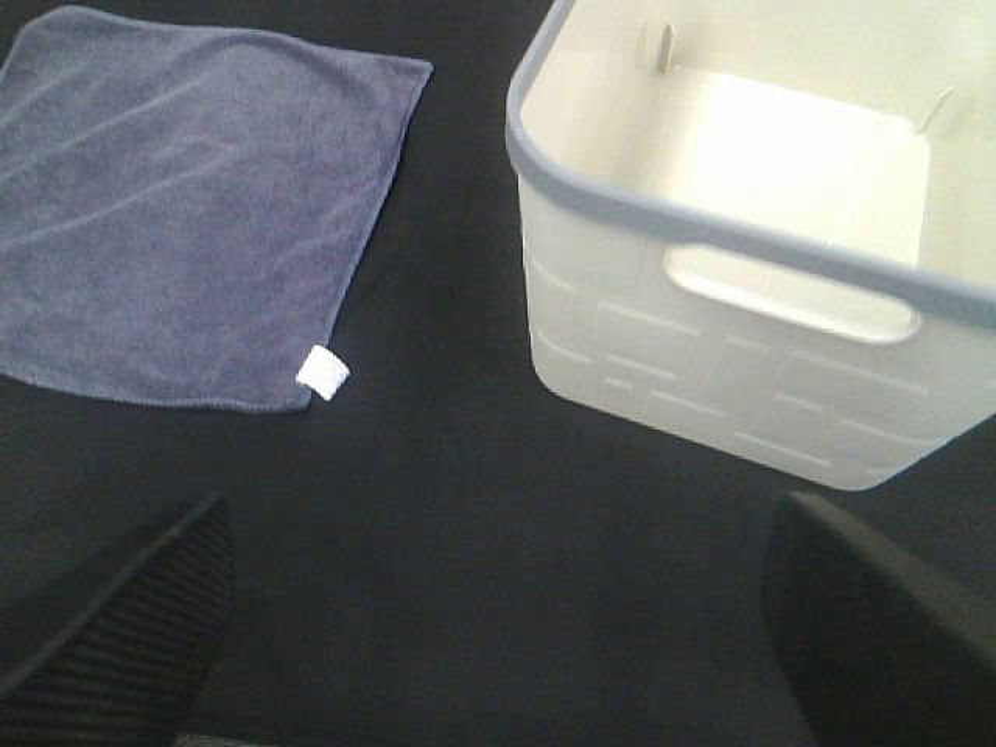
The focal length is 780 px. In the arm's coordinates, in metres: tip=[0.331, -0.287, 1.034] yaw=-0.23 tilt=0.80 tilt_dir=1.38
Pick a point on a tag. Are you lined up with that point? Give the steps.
Tag: pixel (322, 372)
Spot straight below the gripper: (508, 658)
Gap right in the image ≈ -0.109 m
Gap up in the image ≈ 0.160 m
Image right, in the arm's axes = (cos(yaw), sin(yaw)) = (cos(-0.23), sin(-0.23)) = (0.974, -0.228)
Image up, in the arm's axes = (-sin(yaw), cos(yaw)) = (0.228, 0.974)
Move = gap right · image right + gap up · image up = -0.109 · (0.974, -0.228) + 0.160 · (0.228, 0.974) = (-0.070, 0.181) m
New position = tip + move = (0.331, -0.287) + (-0.070, 0.181) = (0.261, -0.106) m
Length of the move = √((-0.070)² + 0.181²) = 0.194 m
Lined up (within 0.02 m)? 0.194 ≥ 0.02, so no
